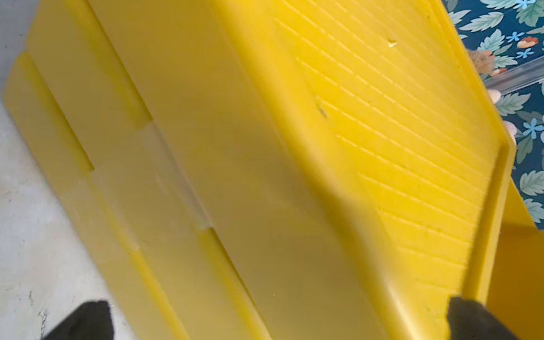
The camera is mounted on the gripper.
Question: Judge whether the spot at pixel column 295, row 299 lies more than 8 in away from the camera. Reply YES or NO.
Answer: NO

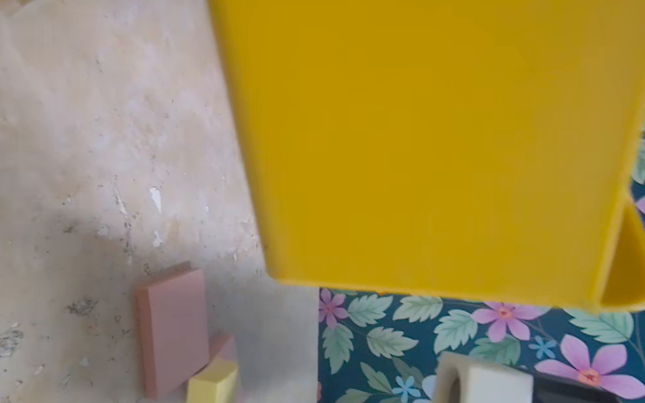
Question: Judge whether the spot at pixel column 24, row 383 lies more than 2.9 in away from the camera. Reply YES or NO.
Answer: YES

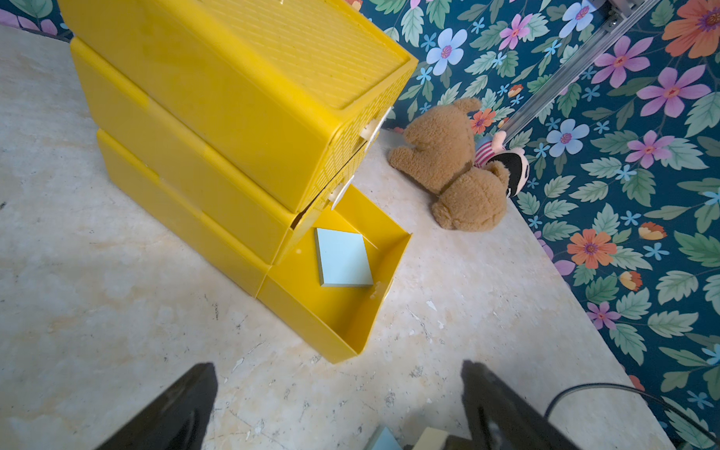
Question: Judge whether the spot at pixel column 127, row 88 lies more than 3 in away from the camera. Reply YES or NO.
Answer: YES

